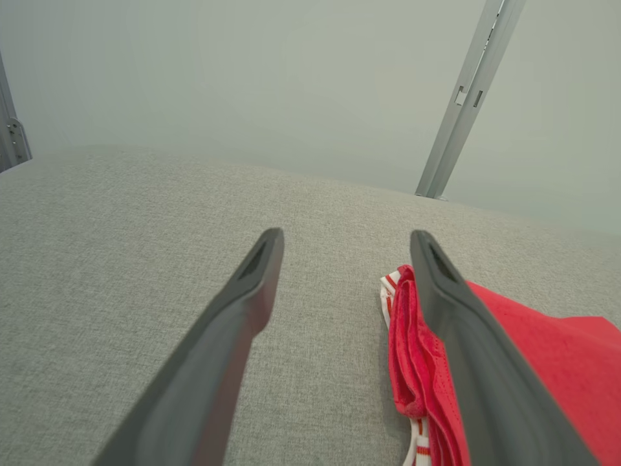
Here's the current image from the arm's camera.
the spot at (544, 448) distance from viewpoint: 49 millimeters
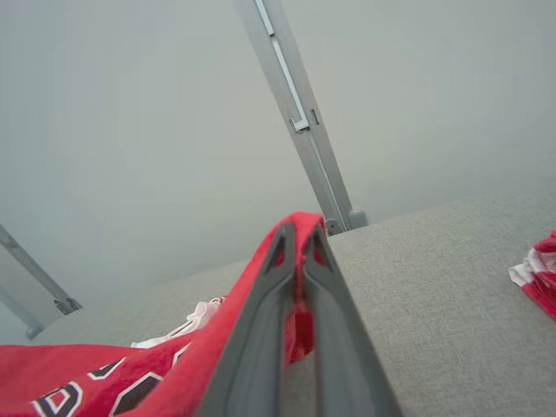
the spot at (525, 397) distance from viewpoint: 166 millimeters
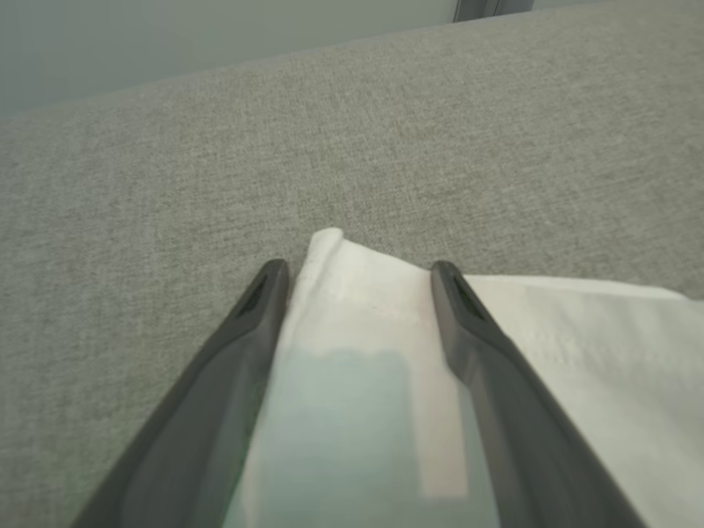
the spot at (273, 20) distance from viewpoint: 370 millimeters
